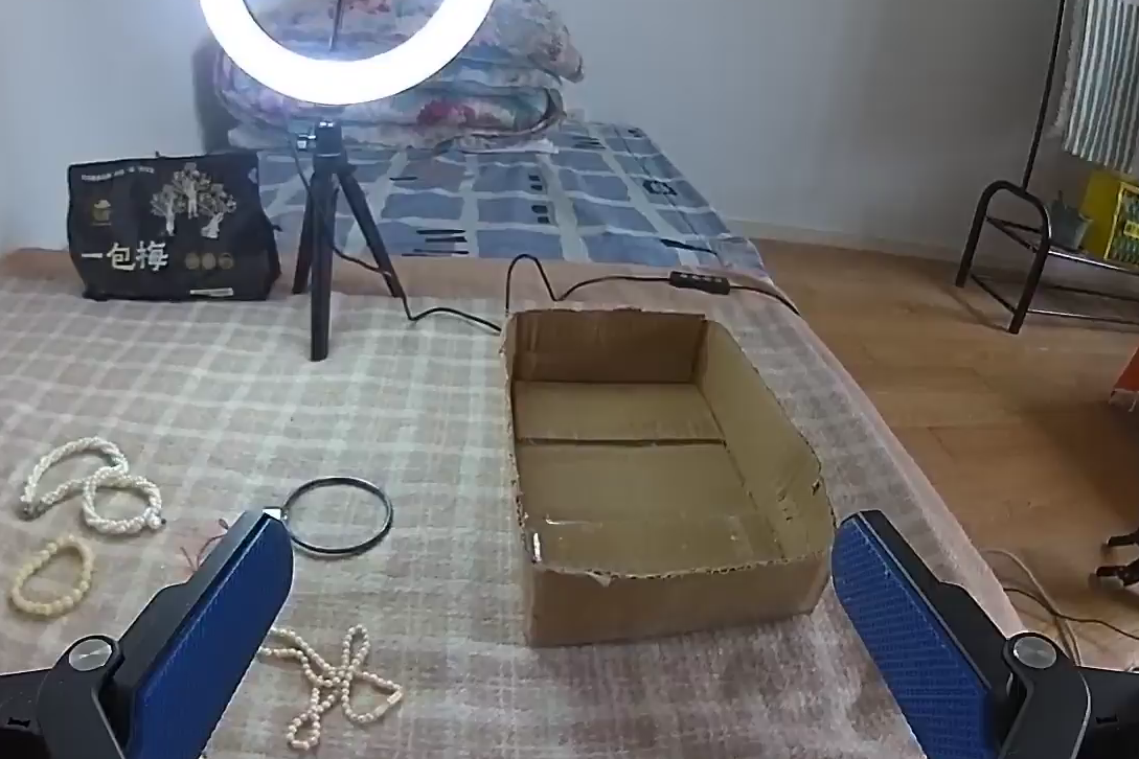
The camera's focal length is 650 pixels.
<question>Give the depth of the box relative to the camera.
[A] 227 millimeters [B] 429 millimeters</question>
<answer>[B]</answer>
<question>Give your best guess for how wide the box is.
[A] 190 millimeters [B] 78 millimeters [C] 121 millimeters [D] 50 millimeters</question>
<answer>[A]</answer>
